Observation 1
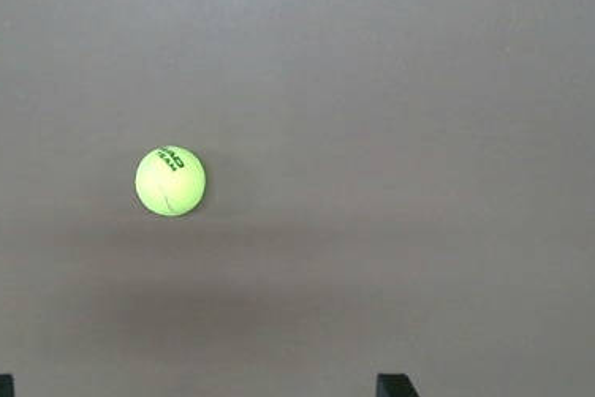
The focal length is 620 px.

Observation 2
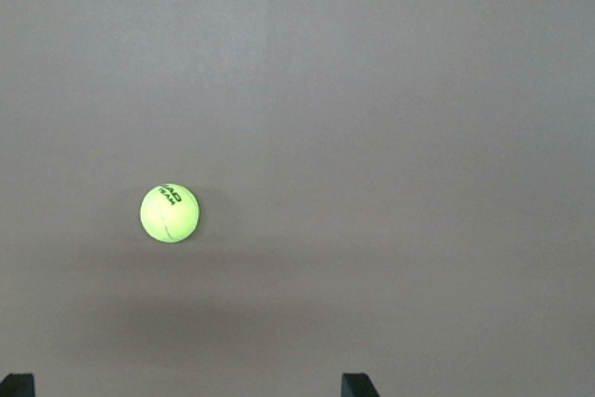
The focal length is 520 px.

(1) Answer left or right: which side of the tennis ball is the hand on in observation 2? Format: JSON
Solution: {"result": "right"}
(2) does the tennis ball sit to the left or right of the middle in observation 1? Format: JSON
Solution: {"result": "left"}
